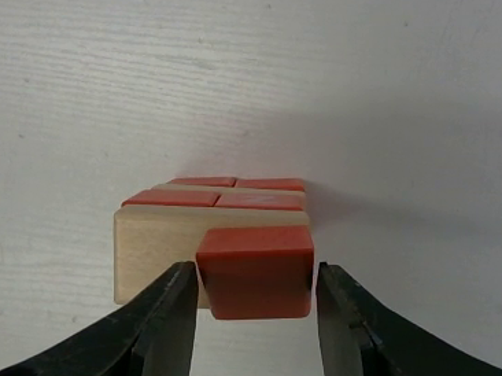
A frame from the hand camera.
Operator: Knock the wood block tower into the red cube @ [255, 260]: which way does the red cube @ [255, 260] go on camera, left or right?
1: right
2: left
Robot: 1
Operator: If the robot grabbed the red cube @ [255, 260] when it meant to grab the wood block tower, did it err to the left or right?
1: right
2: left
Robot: 1
